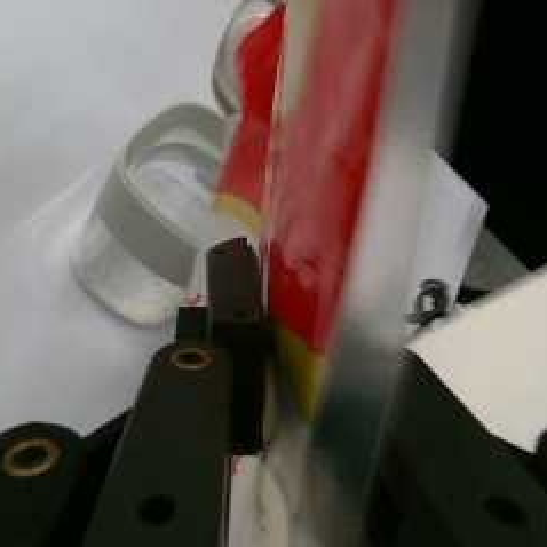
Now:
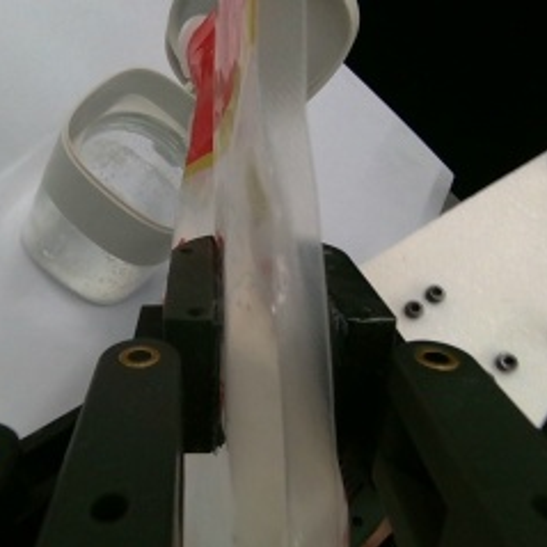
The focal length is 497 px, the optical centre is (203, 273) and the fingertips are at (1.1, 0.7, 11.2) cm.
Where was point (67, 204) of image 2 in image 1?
[118, 226]
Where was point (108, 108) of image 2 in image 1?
[159, 139]
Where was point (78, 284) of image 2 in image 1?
[124, 307]
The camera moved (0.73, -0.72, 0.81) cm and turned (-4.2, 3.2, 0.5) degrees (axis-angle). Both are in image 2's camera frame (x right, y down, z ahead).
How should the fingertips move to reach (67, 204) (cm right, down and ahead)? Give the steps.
In image 1: (118, 226)
Lens distortion: small
Corrected for the turn = (118, 226) rotated by (4.2, -3.2, -0.5) degrees = (88, 189)
Shift in x = 88 - 67 = 21 px
Pixels from centre = 88 - 203 = -115 px
Depth = (focal length * move right - pixels from centre * move ahead) / shift = (497 * 0.73 - (-115) * 0.81) / 21 = (362.81 - (-93.15)) / 21 = 455.96 / 21 = 21.7 cm
Right of the camera = (x - centre x) * depth / focal length = (67 - 203) * 21.7 / 497 = -5.9 cm
Down from the camera = (y - centre y) * depth / focal length = (204 - 273) * 21.7 / 497 = -3.0 cm
Offset = (right, down, depth) - fingertips = (-5.9, -3.0, 21.7) - (1.1, 0.7, 11.2) = (-7.0, -3.7, 10.5) cm
Would closing now pinch that exact spot? no
